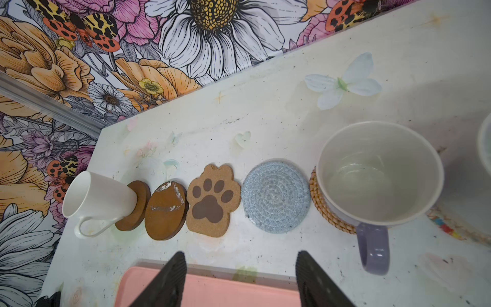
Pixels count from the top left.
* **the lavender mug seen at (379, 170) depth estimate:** 20.8 centimetres
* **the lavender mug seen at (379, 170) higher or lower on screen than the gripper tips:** higher
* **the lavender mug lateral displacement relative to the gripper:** right by 16.6 centimetres
